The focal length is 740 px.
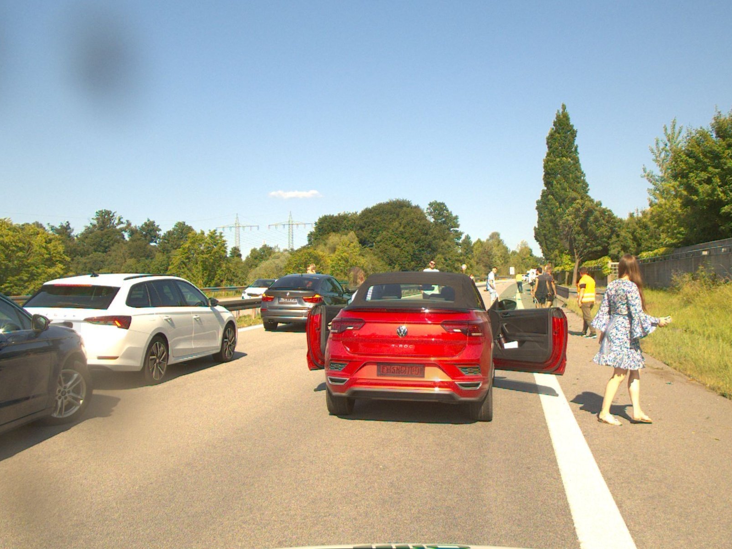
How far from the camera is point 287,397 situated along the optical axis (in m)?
9.15

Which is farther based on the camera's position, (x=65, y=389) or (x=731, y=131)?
(x=731, y=131)

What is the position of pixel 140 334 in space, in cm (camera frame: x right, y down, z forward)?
(-295, 75, 969)

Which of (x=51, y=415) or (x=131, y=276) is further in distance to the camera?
(x=131, y=276)

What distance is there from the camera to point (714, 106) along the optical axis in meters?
28.9

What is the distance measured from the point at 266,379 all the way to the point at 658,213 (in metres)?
33.4

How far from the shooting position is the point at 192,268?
249 feet

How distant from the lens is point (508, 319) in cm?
953

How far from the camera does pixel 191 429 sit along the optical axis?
7270 mm

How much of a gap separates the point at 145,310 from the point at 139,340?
1.54ft

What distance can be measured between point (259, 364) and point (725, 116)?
2377 centimetres

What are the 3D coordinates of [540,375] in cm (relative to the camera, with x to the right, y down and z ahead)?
(264, 146, 1119)

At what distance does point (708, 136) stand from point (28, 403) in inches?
1103

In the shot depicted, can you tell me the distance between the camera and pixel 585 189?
63019 mm

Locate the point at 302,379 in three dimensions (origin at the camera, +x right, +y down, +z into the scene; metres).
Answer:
(-0.93, 1.45, 10.70)

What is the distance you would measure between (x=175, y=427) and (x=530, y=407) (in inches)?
156

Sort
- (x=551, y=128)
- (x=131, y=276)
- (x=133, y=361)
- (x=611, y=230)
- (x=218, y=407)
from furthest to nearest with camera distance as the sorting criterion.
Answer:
(x=551, y=128), (x=611, y=230), (x=131, y=276), (x=133, y=361), (x=218, y=407)

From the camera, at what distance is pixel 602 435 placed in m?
7.17

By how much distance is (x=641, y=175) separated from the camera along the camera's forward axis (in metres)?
42.2

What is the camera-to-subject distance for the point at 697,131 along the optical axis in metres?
28.6

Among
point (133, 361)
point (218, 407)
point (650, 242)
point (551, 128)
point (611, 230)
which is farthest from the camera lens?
point (551, 128)

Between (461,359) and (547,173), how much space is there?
5883cm

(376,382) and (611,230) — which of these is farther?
(611,230)
